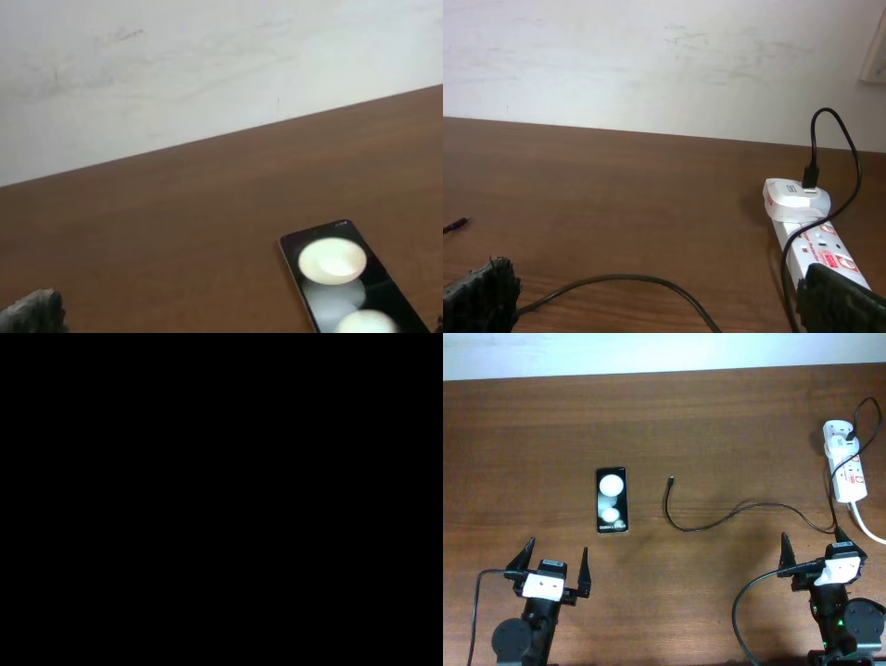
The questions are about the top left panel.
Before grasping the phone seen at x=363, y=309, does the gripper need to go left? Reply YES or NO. NO
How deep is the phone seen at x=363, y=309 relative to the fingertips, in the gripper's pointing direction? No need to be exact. around 16 cm
